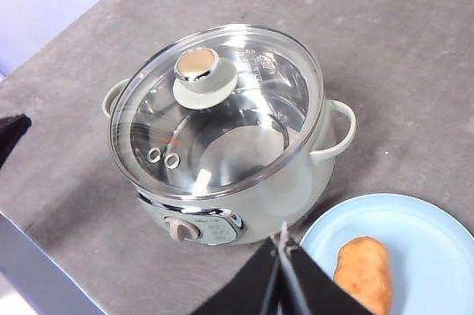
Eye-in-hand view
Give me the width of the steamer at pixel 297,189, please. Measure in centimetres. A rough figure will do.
24 centimetres
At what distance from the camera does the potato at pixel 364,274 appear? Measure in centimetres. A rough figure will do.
39 centimetres
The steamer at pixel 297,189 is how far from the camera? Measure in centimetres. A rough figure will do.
43 centimetres
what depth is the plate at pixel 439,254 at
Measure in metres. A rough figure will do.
0.43 metres
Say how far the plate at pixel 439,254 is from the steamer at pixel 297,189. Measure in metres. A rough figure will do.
0.17 metres
